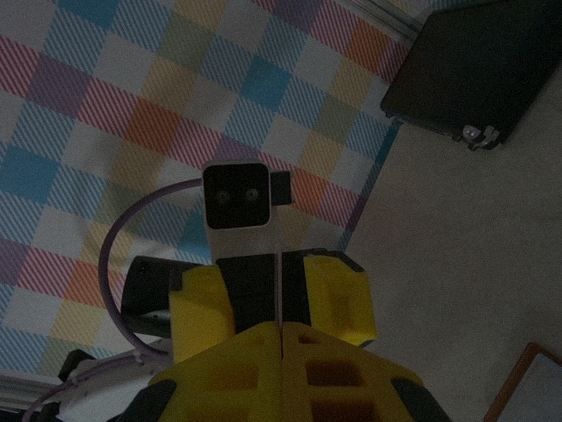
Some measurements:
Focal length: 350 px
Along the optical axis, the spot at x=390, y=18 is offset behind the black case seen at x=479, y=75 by 0.261 meters.
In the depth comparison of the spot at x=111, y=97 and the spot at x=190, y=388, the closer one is the spot at x=190, y=388.
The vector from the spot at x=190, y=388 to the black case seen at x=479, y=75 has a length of 0.568 meters.
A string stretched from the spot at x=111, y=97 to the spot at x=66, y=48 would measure 0.108 meters.
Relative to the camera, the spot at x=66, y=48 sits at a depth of 0.626 meters.
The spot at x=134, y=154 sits 0.685 meters from the camera.
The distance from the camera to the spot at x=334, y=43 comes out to 0.748 meters.
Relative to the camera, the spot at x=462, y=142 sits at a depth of 0.557 meters.
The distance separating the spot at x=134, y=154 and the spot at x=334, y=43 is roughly 0.483 meters.
